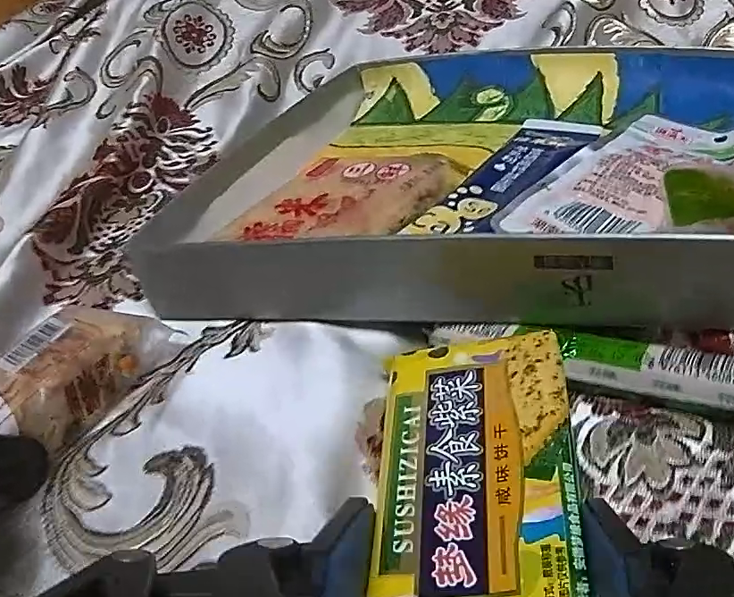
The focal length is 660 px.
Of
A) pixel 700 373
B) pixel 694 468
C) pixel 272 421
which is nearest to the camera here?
pixel 694 468

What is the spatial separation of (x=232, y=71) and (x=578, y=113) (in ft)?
0.808

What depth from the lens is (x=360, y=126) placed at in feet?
1.418

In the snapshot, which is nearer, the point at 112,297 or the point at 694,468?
the point at 694,468

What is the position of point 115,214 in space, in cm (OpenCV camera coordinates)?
(-14.4, -4.9, 35.9)

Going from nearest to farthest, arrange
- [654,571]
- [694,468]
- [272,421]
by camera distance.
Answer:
1. [654,571]
2. [694,468]
3. [272,421]

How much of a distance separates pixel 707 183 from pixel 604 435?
0.266 ft

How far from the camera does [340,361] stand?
22.6 cm

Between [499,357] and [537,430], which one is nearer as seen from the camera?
[537,430]

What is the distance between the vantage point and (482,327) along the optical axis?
221 mm

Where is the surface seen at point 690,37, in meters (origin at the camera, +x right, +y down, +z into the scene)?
(0.236, -0.205, 0.437)

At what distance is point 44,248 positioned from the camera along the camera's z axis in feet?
1.015

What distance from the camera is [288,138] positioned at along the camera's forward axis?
38.6 cm

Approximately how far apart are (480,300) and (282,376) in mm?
71

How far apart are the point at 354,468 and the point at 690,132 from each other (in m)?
0.256

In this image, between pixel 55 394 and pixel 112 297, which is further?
pixel 112 297

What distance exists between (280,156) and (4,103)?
33.3cm

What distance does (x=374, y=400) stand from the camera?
205 mm

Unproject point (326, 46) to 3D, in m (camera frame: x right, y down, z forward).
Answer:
(-0.035, -0.190, 0.482)

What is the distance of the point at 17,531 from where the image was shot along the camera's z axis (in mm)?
179

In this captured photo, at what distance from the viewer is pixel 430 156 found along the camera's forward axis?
31.7cm

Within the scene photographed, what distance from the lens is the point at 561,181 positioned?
0.901ft

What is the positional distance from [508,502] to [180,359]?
6.08 inches
